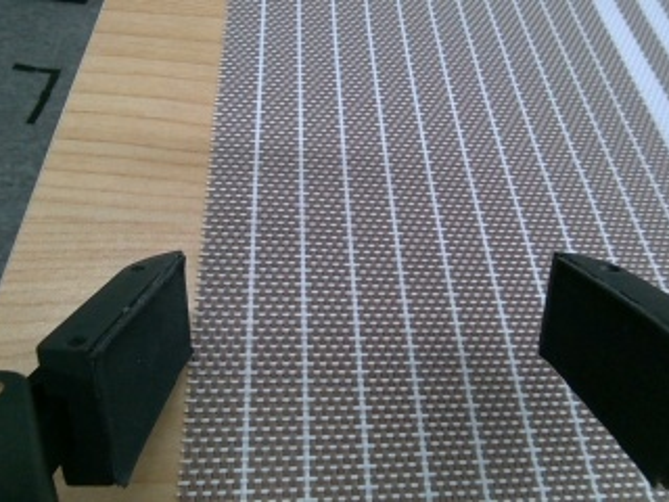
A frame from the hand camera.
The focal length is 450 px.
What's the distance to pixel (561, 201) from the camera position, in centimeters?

13.9 centimeters

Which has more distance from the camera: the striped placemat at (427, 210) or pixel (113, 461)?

the striped placemat at (427, 210)

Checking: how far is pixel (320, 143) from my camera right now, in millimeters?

137 millimeters

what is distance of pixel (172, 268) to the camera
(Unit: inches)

3.3 inches

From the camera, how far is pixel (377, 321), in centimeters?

11.3 centimeters

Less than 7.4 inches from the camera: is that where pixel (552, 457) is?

yes

